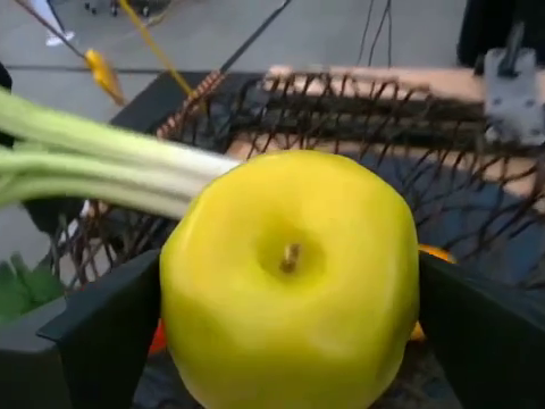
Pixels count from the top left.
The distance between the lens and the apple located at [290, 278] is 81 millimetres.
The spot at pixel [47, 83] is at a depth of 2936 millimetres.
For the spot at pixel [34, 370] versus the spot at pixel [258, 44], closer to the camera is the spot at pixel [34, 370].
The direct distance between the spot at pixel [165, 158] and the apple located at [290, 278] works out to 203 millimetres.
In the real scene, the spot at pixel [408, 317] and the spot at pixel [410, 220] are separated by 25 millimetres, point to point.
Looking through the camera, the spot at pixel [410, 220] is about 97 millimetres away.
